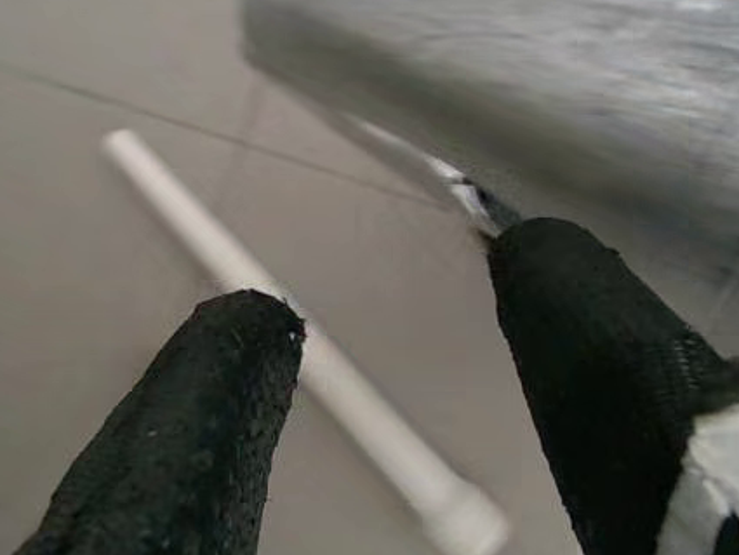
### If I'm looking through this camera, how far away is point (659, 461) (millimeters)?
About 60 mm.

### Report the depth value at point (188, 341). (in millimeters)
About 78 mm.

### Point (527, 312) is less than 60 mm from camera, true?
No.

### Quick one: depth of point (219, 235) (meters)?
About 0.544 m.

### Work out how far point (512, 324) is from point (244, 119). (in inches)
About 19.1 in.

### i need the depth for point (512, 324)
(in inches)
About 3.6 in.

